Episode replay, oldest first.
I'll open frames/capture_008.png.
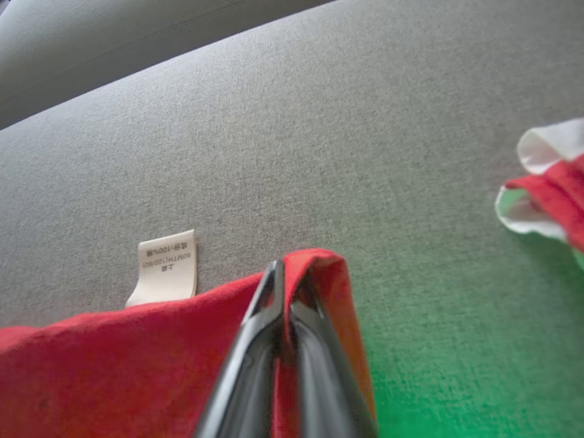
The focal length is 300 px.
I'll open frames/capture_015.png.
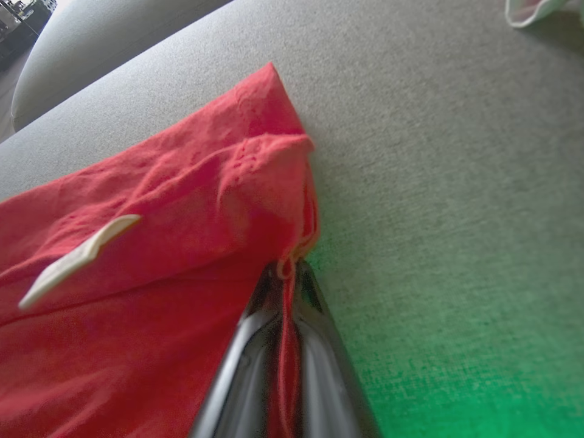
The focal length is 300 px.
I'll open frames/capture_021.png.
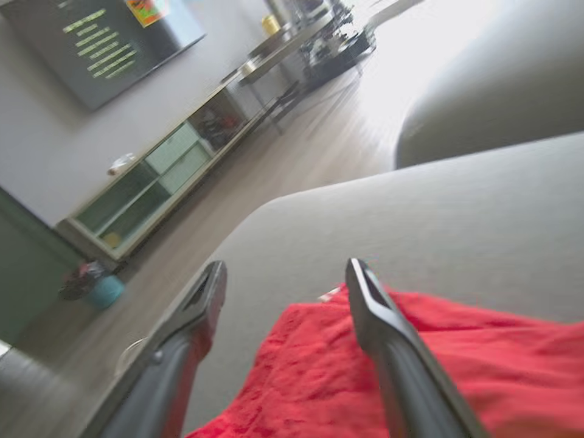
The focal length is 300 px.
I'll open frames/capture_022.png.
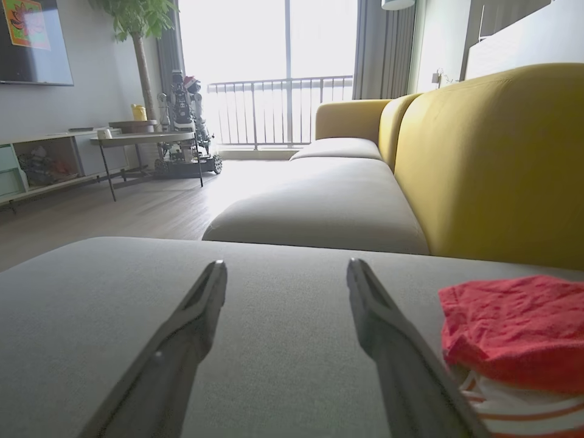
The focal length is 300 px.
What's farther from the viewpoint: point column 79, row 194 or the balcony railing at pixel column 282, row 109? The balcony railing at pixel column 282, row 109
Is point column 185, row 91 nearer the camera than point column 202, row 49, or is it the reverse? Point column 185, row 91
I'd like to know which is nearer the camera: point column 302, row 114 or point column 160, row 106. Point column 160, row 106
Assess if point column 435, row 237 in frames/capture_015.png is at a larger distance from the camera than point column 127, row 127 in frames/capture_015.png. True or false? False
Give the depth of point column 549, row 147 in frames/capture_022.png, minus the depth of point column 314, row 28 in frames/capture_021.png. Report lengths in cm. -140.9 centimetres
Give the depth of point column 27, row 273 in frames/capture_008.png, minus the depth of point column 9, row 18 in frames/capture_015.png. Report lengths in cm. -170.1 centimetres
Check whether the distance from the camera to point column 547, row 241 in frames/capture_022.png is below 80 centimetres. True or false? True
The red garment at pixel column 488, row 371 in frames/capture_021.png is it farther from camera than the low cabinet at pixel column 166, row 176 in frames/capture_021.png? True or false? False
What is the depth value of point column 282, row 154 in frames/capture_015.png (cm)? About 9.0 centimetres
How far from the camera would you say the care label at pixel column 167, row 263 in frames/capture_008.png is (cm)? About 13.1 centimetres
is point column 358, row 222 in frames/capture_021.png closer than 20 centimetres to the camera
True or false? False
